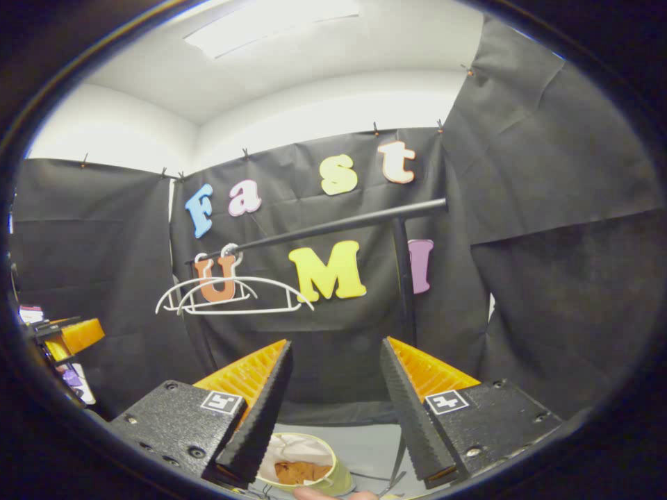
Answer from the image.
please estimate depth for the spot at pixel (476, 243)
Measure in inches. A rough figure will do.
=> About 36 in
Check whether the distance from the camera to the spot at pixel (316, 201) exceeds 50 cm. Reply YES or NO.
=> YES
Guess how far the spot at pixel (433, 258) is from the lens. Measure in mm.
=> About 1017 mm
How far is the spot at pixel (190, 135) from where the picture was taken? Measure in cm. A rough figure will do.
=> About 161 cm
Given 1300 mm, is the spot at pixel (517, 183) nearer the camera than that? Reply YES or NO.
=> YES
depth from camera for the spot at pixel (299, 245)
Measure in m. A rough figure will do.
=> About 1.08 m
